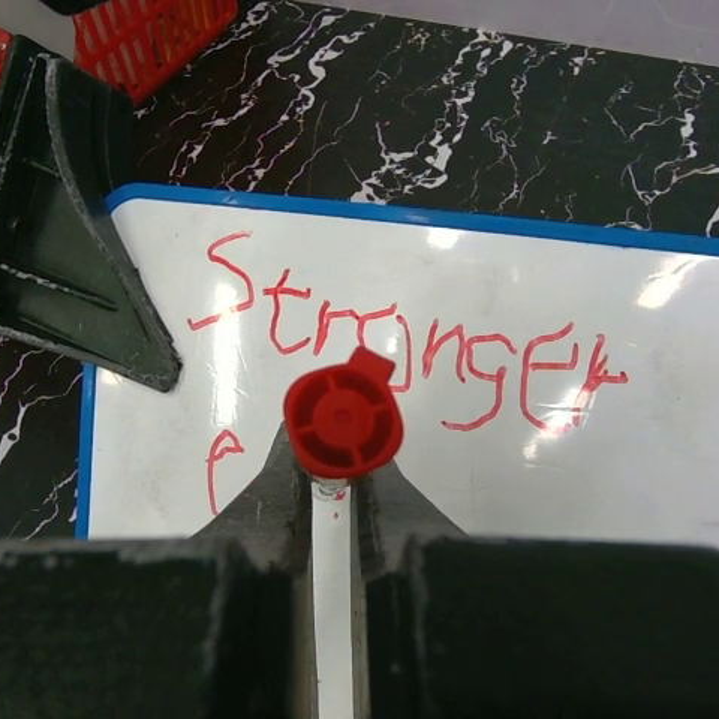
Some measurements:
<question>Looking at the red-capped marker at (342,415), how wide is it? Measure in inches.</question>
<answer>0.6</answer>
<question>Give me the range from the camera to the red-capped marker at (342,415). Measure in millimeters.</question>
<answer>81</answer>
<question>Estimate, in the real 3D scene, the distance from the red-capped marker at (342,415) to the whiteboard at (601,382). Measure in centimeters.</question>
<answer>14.4</answer>
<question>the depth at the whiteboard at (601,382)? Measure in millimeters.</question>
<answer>196</answer>
